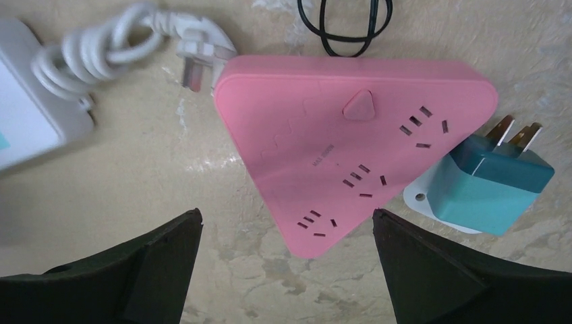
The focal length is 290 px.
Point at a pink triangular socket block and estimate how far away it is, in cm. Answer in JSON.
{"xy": [358, 109], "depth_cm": 14.1}
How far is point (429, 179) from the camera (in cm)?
17.6
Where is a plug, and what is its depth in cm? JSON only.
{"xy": [493, 175], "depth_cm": 14.1}
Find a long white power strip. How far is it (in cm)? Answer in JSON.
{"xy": [50, 75], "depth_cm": 17.0}
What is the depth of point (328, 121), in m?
0.146
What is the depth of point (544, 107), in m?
0.163
